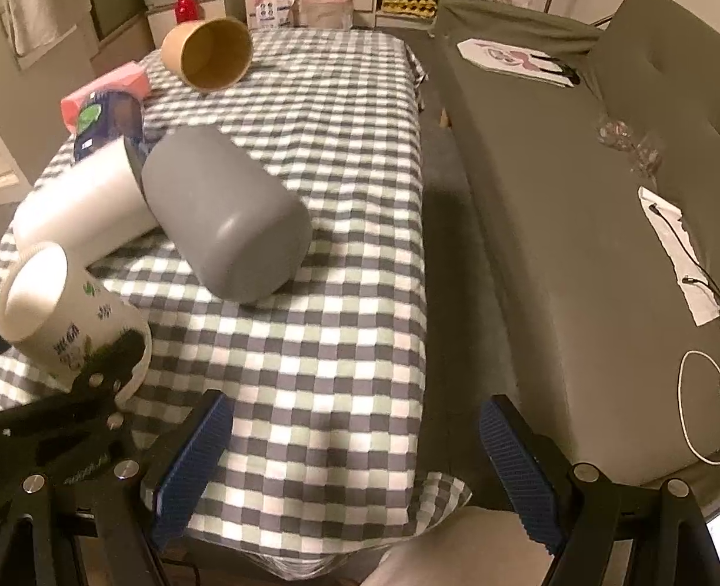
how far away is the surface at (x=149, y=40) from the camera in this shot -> 1.426 metres
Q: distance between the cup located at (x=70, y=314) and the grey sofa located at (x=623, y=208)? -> 0.811 metres
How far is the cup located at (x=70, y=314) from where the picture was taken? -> 0.123 metres
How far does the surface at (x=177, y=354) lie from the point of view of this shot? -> 0.188 metres
